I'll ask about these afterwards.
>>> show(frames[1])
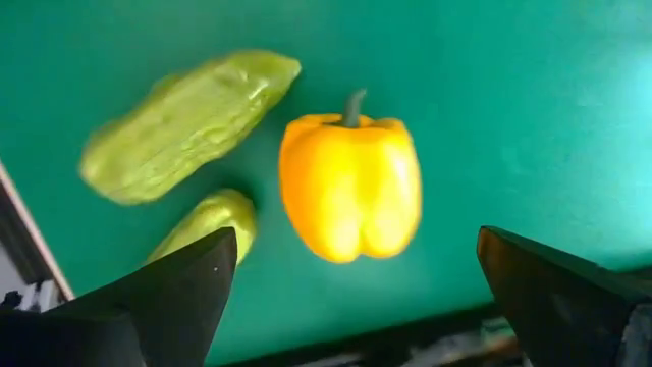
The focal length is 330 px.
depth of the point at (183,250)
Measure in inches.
3.4 inches
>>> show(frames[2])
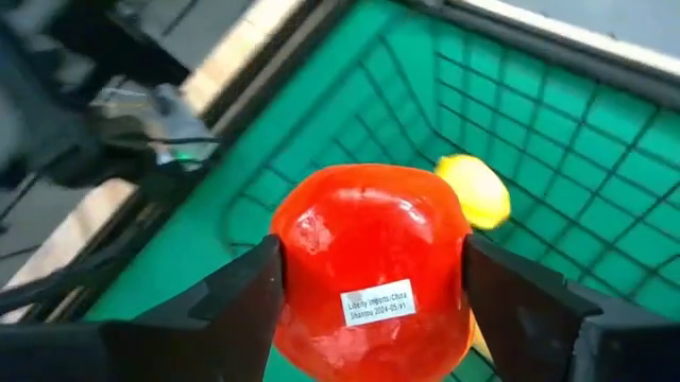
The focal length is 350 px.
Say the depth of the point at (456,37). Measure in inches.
14.8 inches
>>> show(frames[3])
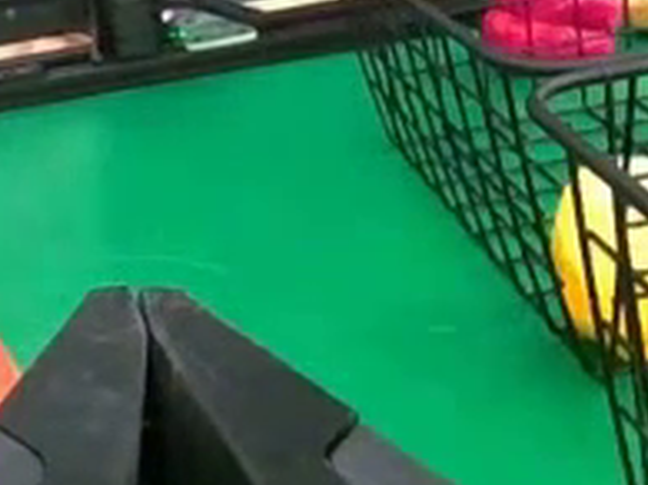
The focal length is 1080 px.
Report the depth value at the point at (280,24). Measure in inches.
31.6 inches
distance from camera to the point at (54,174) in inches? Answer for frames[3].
24.5 inches
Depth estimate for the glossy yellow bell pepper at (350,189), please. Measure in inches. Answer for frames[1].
6.4 inches
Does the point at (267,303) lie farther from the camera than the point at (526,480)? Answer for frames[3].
yes
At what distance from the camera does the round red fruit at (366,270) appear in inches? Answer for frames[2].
3.8 inches
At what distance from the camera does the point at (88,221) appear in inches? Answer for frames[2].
21.5 inches
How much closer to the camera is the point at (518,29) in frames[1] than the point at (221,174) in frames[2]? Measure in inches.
10.0 inches
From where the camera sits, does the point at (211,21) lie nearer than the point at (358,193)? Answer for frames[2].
no
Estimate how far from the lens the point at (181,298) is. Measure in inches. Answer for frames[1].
2.9 inches
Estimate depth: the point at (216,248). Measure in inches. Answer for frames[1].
3.5 inches
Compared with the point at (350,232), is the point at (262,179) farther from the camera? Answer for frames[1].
yes
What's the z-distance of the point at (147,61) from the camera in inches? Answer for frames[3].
29.5 inches
